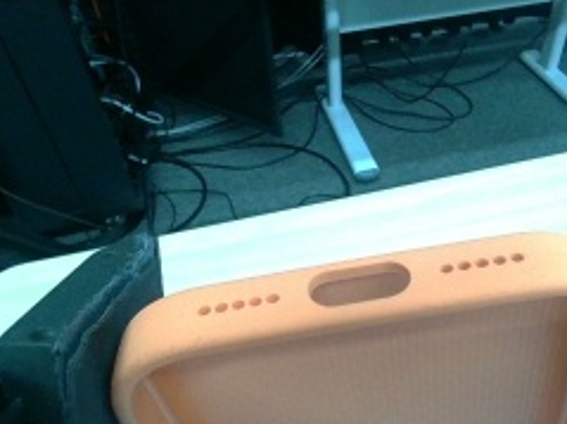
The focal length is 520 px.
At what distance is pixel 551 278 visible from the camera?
63 millimetres

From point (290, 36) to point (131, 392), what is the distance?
1910mm

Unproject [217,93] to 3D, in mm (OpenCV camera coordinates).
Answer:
(-176, -318, 1421)

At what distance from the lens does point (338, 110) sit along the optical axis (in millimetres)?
1599

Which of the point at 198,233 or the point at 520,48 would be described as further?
the point at 520,48

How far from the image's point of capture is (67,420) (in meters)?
0.065

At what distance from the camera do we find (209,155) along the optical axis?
5.159 feet

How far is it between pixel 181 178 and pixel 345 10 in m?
0.681

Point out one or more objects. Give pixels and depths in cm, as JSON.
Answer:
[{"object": "orange phone case", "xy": [373, 387], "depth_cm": 7.3}]

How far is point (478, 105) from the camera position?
1.596 m

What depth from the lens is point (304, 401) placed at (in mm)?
75

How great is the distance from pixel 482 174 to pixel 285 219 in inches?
6.14

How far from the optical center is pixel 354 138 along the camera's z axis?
1.487m

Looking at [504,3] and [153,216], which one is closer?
[153,216]

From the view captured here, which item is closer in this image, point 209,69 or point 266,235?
point 266,235

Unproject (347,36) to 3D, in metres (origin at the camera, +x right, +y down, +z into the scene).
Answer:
(0.237, -0.638, 1.893)

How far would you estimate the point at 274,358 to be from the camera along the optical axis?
70mm

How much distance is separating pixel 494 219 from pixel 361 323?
320 mm
